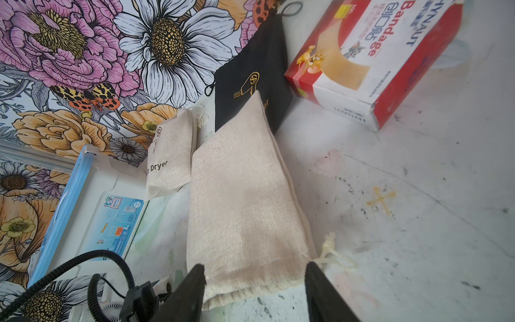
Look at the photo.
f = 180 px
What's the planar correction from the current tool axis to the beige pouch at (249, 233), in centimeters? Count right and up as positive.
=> (-0.5, -6.0)
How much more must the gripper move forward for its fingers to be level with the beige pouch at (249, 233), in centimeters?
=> 8.5
